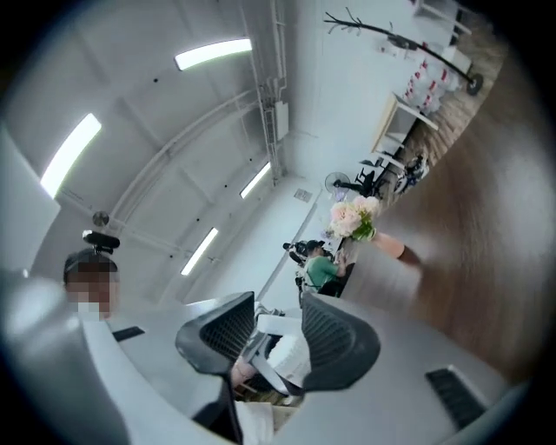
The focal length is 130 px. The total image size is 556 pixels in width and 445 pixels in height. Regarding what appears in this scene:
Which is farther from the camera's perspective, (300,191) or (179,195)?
(300,191)

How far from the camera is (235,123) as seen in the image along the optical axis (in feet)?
7.324

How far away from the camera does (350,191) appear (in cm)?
360.3

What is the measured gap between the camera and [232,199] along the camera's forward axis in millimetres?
3352

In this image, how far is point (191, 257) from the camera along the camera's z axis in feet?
7.631

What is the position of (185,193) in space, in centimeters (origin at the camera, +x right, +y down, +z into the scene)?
(-177.6, -66.6, 217.6)

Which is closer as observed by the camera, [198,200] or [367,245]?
[367,245]

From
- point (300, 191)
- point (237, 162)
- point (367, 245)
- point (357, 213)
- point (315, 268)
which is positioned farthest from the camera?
point (300, 191)

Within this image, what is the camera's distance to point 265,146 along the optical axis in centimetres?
335.3

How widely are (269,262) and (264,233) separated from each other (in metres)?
0.856

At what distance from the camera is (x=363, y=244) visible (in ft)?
2.290

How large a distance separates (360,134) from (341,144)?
1.703 ft

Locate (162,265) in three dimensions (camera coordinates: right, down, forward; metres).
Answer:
(-2.565, 0.826, 2.290)

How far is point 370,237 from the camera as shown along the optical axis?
37.2cm

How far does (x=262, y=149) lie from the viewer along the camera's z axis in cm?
333.3

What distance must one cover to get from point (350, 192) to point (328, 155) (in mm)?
1301

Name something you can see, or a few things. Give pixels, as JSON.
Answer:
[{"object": "lid", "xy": [276, 324]}]

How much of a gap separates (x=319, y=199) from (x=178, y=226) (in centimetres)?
397.9
